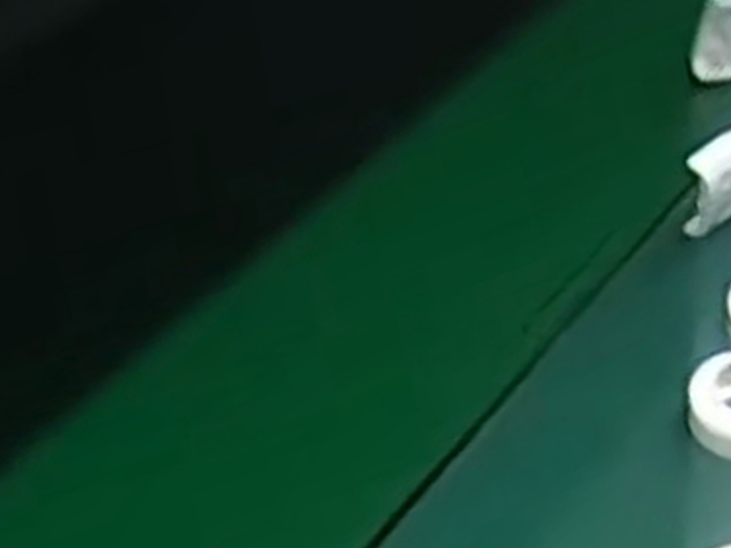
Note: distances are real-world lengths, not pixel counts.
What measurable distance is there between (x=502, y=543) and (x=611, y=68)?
1.103 feet

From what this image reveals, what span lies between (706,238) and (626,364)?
3.35 inches

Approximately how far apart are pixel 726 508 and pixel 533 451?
69 millimetres

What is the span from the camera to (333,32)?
1881 mm

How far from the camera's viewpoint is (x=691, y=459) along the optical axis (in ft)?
1.725

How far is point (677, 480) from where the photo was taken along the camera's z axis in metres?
0.520

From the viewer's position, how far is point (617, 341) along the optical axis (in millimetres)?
577

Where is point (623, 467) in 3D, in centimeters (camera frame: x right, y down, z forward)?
(9.0, 6.8, 52.8)

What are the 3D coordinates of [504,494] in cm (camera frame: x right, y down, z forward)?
(4.7, 7.5, 51.5)

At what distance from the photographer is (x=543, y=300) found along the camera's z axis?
60.4 centimetres

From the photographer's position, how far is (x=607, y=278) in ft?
2.001

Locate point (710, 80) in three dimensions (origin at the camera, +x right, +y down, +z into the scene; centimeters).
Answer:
(16.7, -9.3, 72.9)

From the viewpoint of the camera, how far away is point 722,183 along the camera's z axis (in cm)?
60.5

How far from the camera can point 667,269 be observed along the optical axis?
2.010 ft

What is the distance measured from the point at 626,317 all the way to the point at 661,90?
19.8cm

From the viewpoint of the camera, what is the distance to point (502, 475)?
0.521 metres
